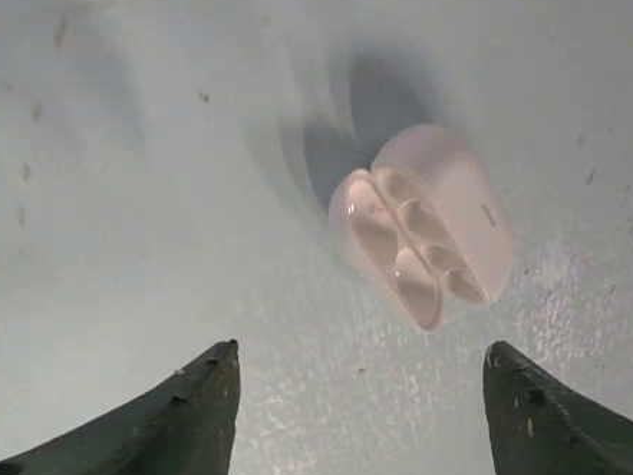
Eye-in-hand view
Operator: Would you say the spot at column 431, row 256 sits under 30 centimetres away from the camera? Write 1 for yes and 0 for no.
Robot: 1
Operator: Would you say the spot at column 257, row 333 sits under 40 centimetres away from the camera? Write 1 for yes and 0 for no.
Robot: 1
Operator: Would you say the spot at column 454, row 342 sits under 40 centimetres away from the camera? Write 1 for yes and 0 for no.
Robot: 1
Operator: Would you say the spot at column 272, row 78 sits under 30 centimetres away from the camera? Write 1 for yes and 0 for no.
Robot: 1
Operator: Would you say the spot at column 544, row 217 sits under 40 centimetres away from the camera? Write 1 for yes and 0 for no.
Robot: 1
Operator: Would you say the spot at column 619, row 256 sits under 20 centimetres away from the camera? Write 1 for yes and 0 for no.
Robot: 0
